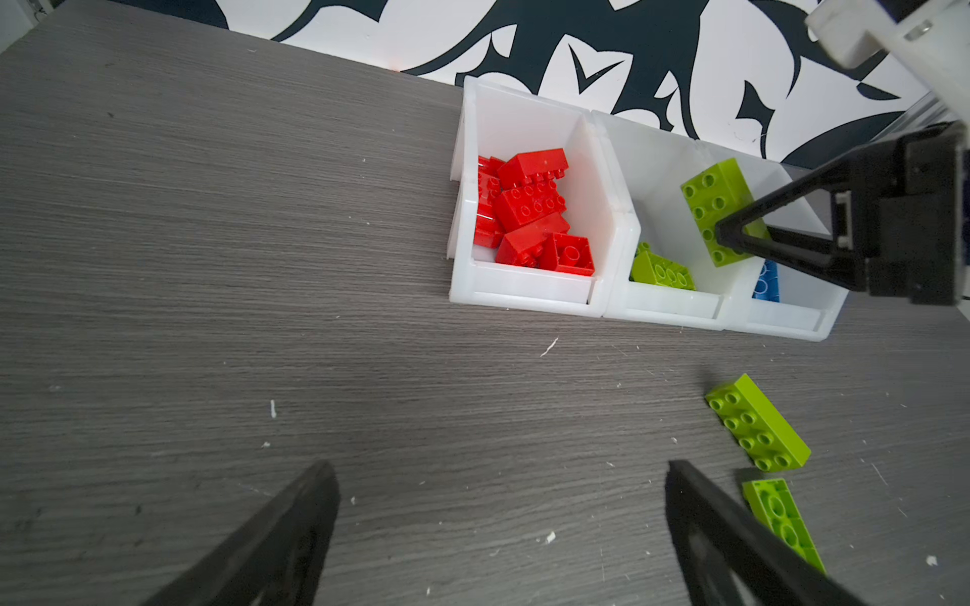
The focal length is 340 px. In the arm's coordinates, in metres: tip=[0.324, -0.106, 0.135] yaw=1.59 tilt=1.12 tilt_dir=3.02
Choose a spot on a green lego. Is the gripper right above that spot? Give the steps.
Green lego: at (766, 436)
Spot straight below the gripper: (434, 523)
Offset right in the image ≈ 0.237 m
Offset up in the image ≈ 0.049 m
Image right, in the arm's axes = (cos(yaw), sin(yaw)) = (cos(1.59), sin(1.59)) = (-0.019, 1.000)
Image up, in the arm's axes = (-sin(yaw), cos(yaw)) = (-1.000, -0.019)
Move = offset right · image right + offset up · image up = 0.237 · (-0.019, 1.000) + 0.049 · (-1.000, -0.019) = (-0.054, 0.236) m
New position = tip + move = (0.324, -0.106) + (-0.054, 0.236) = (0.270, 0.130) m
Distance to move = √((-0.054)² + 0.236²) = 0.242 m
Lined up (within 0.02 m)? 0.242 ≥ 0.02, so no
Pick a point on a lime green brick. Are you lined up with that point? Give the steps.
Lime green brick: at (769, 499)
Spot straight below the gripper: (434, 523)
Offset right in the image ≈ 0.232 m
Offset up in the image ≈ 0.013 m
Image right, in the arm's axes = (cos(yaw), sin(yaw)) = (cos(1.59), sin(1.59)) = (-0.019, 1.000)
Image up, in the arm's axes = (-sin(yaw), cos(yaw)) = (-1.000, -0.019)
Move = offset right · image right + offset up · image up = 0.232 · (-0.019, 1.000) + 0.013 · (-1.000, -0.019) = (-0.017, 0.232) m
New position = tip + move = (0.324, -0.106) + (-0.017, 0.232) = (0.307, 0.126) m
Distance to move = √((-0.017)² + 0.232²) = 0.233 m
Lined up (within 0.02 m)? 0.233 ≥ 0.02, so no
